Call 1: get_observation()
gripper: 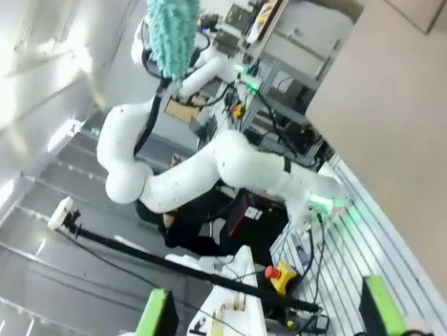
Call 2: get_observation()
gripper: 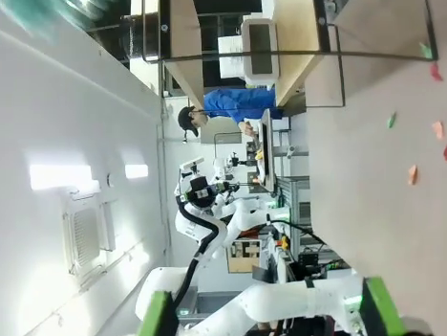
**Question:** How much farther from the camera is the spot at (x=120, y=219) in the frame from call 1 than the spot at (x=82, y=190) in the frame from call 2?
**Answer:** 680 mm

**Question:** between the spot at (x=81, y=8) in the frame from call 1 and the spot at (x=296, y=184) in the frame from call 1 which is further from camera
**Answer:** the spot at (x=81, y=8) in the frame from call 1

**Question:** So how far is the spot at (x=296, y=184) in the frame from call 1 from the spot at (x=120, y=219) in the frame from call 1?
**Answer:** around 3361 mm

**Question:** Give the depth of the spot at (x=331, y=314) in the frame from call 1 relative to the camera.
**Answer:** around 729 mm

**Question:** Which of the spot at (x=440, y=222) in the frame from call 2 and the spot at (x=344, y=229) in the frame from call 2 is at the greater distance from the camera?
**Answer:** the spot at (x=344, y=229) in the frame from call 2

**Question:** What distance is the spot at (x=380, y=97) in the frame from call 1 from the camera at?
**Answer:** around 807 mm

